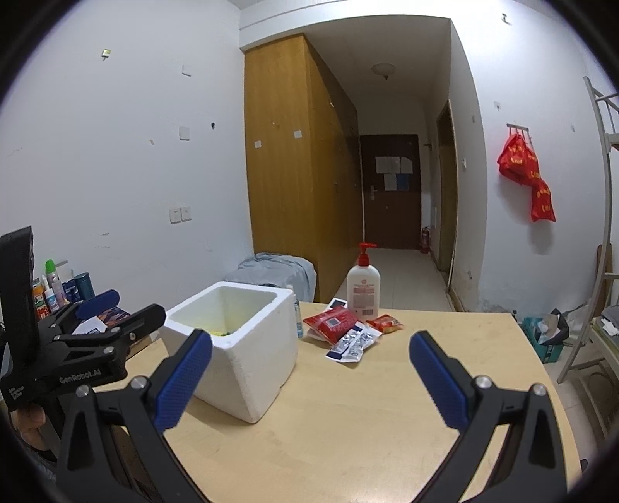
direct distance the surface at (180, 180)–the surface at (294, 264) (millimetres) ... 1025
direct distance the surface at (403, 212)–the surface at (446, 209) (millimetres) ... 1317
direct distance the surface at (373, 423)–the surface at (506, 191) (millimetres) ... 1655
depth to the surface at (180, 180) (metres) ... 1.25
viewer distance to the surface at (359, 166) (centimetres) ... 372
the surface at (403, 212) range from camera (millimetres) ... 3869
